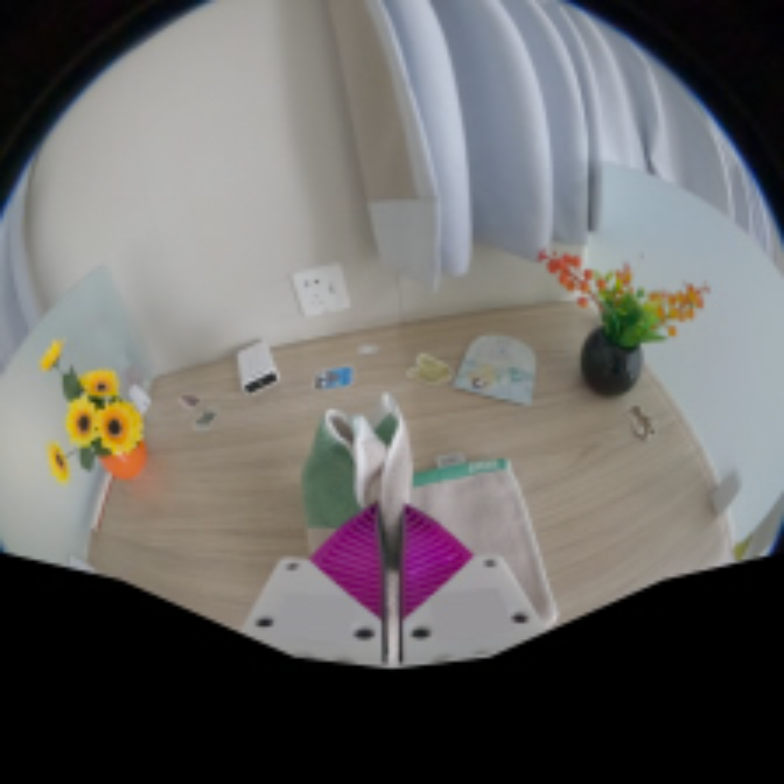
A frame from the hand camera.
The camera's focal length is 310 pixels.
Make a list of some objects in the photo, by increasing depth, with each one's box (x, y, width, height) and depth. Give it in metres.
black vase: [581, 326, 63, 70], 0.336 m
white rectangular box: [238, 340, 42, 56], 0.478 m
blue sticker: [315, 368, 39, 20], 0.480 m
white wall socket: [294, 262, 56, 56], 0.503 m

